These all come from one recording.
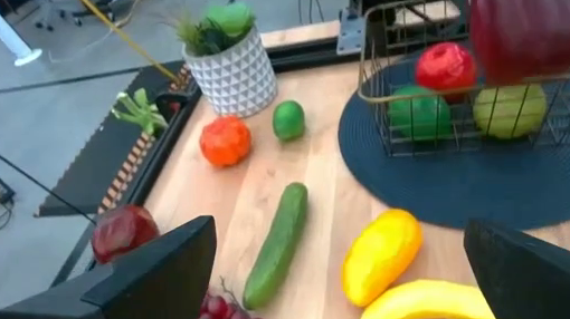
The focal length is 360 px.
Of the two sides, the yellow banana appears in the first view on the right.
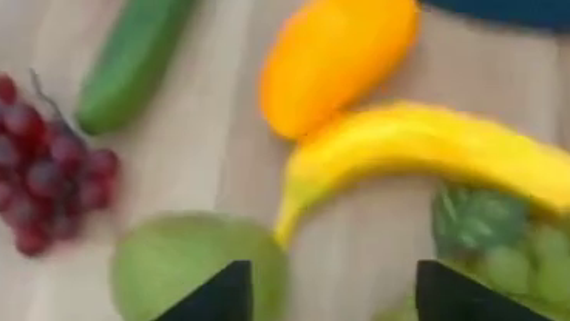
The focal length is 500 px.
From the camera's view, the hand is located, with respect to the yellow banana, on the left.
